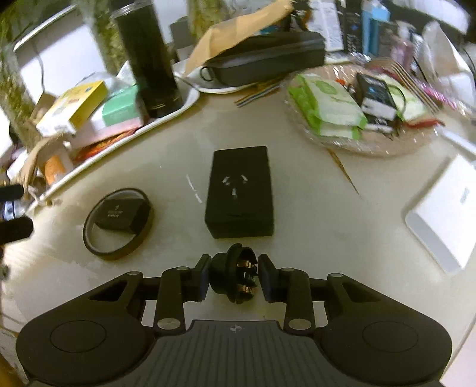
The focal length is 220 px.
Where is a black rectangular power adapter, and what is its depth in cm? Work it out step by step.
Pixel: (240, 192)
Edges: (207, 194), (271, 190)
Apparent span = √((271 - 207)² + (194 - 190)²) = 64 px
Real span ≈ 5.3 cm
Distance = focal length · real span / apparent span = 220 · 5.3 / 64 = 18.2 cm
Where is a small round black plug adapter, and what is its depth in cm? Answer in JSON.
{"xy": [233, 277], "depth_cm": 11.8}
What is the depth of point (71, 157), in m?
0.293
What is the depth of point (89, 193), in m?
0.261
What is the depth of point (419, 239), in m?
0.152
